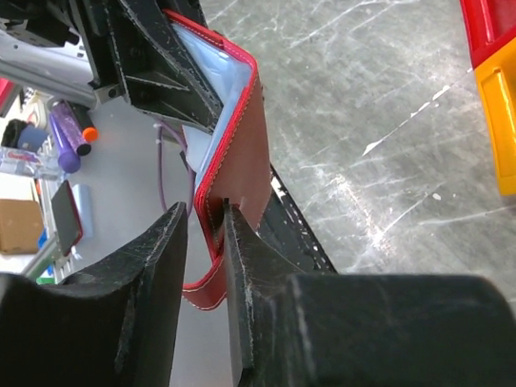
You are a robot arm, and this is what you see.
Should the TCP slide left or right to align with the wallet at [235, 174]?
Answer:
Right.
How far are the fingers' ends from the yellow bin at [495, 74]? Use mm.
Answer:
About 317mm.
